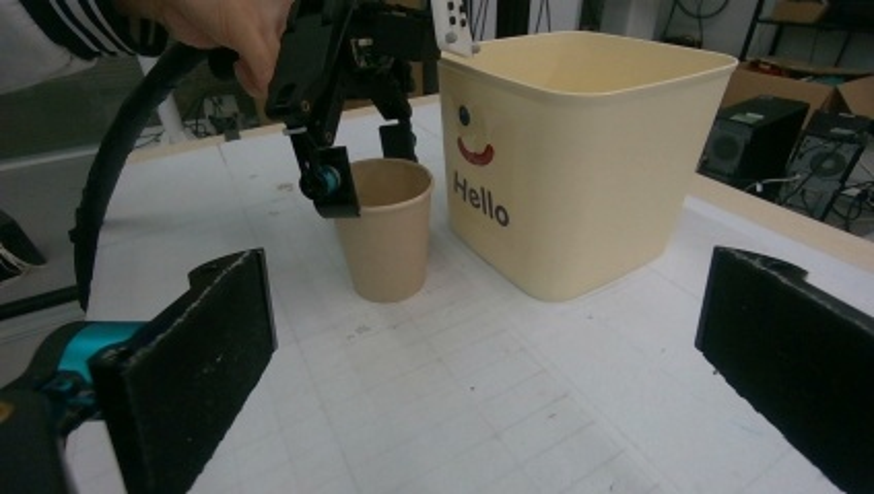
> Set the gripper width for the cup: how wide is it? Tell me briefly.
The physical width of the cup comes out to 5.8 cm.
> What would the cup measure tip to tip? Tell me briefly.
Lengthwise, the cup comes in at around 10.1 cm.
